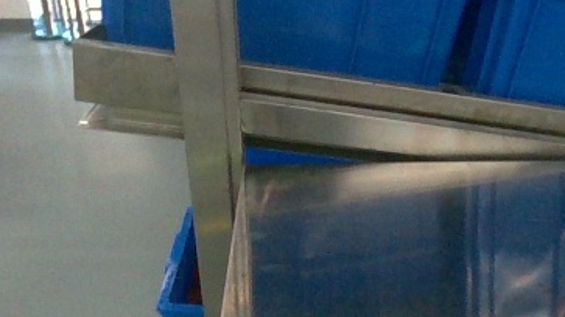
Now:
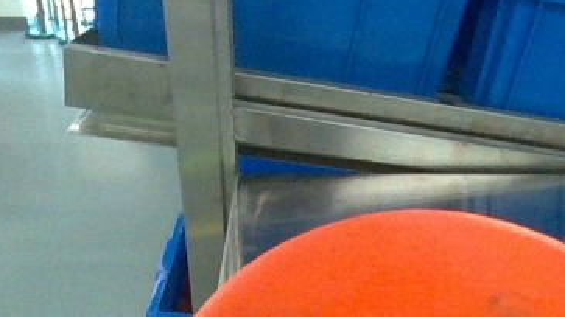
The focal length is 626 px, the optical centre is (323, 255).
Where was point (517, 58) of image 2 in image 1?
[519, 46]
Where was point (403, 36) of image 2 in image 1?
[406, 27]
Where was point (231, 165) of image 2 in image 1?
[237, 156]
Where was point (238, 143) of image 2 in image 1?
[245, 135]
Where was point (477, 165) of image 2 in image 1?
[480, 153]
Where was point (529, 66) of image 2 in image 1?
[531, 54]
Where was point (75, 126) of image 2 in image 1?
[84, 121]
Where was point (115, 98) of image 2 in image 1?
[124, 92]
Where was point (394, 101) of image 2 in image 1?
[398, 91]
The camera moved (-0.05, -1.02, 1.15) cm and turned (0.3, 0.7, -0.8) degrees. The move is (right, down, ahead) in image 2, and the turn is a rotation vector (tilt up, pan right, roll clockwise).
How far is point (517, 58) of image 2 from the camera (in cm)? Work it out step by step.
Match in image 1: (519, 46)
Lens distortion: small
Without the rotation = (519, 46) rotated by (-0.3, -0.7, 0.8) degrees = (513, 53)
Shift in y = 53 − 58 = -5 px, too small to triangulate
Depth by eye ≈ 76.1 cm
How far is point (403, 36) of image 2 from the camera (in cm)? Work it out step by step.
Match in image 1: (406, 27)
Lens distortion: small
Without the rotation = (406, 27) rotated by (-0.3, -0.7, 0.8) degrees = (401, 32)
Shift in y = 32 − 36 = -4 px, too small to triangulate
Depth by eye ≈ 79.2 cm
